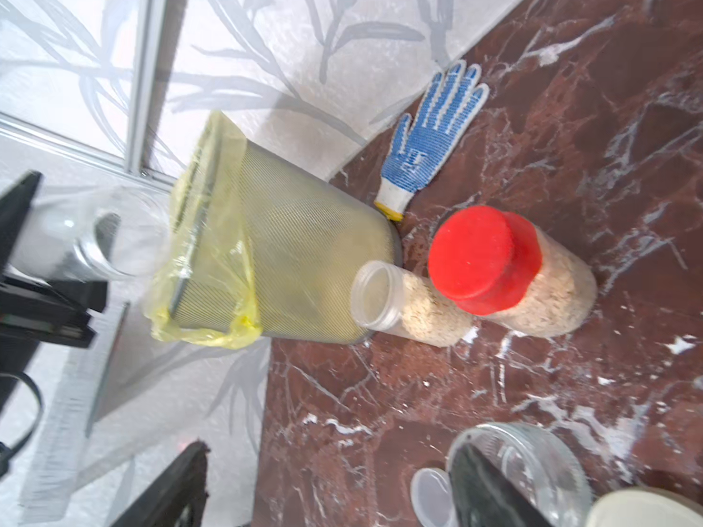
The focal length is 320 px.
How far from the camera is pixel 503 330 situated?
1.102ft

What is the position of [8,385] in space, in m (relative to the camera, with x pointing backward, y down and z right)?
(-0.220, 0.086, -0.260)

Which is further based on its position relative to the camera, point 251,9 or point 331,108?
point 331,108

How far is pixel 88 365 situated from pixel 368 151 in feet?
2.27

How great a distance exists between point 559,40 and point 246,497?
951 millimetres

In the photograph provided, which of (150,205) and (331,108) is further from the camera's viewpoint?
(331,108)

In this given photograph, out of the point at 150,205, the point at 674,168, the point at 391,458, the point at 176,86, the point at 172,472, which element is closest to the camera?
the point at 172,472

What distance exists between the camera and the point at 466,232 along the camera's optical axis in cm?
23.6

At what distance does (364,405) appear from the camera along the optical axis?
46.5cm

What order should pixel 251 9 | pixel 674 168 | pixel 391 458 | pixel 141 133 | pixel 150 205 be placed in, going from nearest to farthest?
pixel 150 205
pixel 674 168
pixel 391 458
pixel 251 9
pixel 141 133

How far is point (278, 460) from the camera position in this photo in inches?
24.42

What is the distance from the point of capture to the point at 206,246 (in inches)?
11.38

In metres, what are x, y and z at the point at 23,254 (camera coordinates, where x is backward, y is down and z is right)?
(-0.195, -0.006, -0.217)

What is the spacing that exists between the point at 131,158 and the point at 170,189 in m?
0.11

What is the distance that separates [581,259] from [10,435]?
2.897 feet

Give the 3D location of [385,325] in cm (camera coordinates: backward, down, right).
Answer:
(-31.0, 5.6, 3.1)

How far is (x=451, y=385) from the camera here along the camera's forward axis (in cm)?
36.4

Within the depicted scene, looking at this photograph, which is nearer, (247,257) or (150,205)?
(150,205)

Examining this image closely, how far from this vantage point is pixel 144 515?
6.2 cm

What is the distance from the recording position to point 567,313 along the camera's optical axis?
25.5 centimetres

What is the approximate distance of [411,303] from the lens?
31.1 cm

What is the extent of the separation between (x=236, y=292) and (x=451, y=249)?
210mm

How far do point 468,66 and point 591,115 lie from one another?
19.9 centimetres
